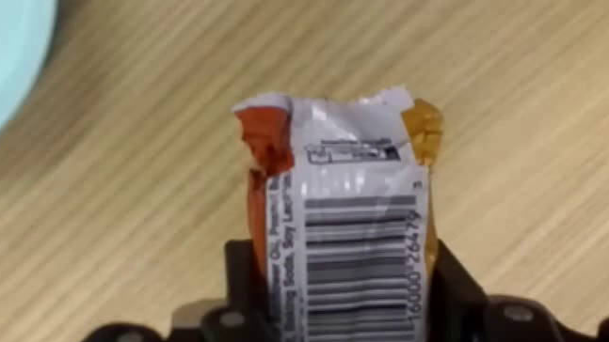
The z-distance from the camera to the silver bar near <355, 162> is 6 inches.
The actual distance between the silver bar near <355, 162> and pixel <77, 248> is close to 5 inches.
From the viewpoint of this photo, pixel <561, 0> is 10 inches away.
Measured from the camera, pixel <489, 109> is 10 inches away.
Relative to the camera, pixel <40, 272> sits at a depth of 9 inches.
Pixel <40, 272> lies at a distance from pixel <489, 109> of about 7 inches.
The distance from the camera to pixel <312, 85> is 10 inches.
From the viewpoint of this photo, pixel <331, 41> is 10 inches away.
